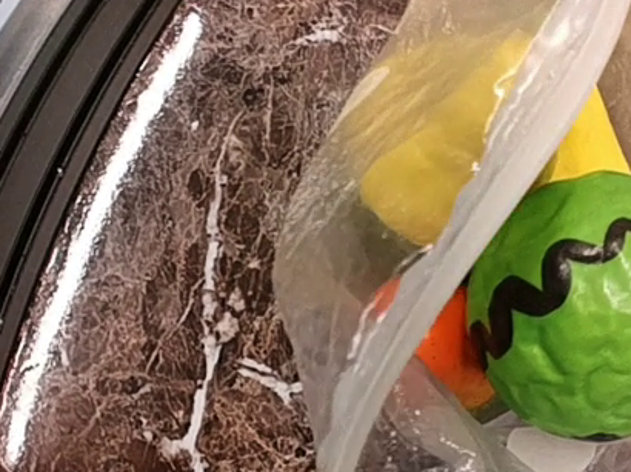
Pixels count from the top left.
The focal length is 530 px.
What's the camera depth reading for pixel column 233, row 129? 26.8 centimeters
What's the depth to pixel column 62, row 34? 25.5 centimeters
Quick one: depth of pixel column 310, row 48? 28.4 centimeters
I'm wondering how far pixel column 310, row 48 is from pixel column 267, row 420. 20.0 centimeters
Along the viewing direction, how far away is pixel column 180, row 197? 25.7 centimeters
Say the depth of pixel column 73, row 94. 25.3 centimeters
